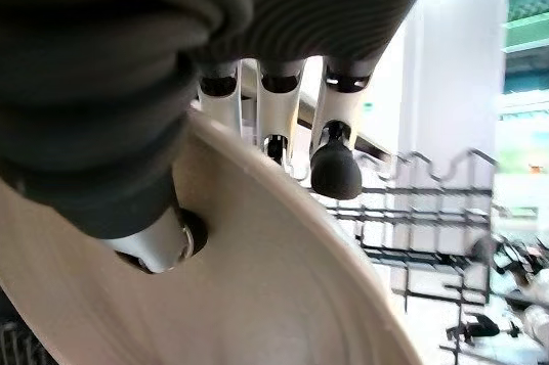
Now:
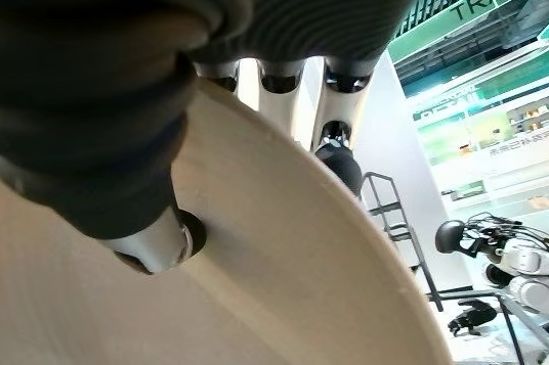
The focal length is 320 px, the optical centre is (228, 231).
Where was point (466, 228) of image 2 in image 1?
[508, 247]
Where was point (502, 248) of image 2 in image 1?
[537, 278]
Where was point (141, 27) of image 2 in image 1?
on the gripper
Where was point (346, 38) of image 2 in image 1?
on the gripper
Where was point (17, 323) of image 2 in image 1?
hidden
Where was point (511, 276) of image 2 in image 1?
[531, 307]
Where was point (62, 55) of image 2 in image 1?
on the gripper
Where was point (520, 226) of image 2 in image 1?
out of view
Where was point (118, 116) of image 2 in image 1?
on the gripper
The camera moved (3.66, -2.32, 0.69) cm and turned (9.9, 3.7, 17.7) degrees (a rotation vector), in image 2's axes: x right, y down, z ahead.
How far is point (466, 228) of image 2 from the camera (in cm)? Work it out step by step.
Same point in image 1: (508, 247)
Lens distortion: small
With the camera's turn undone = (508, 247) rotated by (-9.9, -3.7, -17.7) degrees = (474, 221)
Shift in x = 474 - 466 = 8 px, too small to triangulate
Estimated depth ≈ 109.5 cm
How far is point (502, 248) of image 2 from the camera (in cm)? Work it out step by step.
Same point in image 1: (537, 278)
Lens distortion: small
With the camera's turn undone = (537, 278) rotated by (-9.9, -3.7, -17.7) degrees = (511, 240)
Shift in x = 511 - 502 = 9 px, too small to triangulate
Estimated depth ≈ 100.5 cm
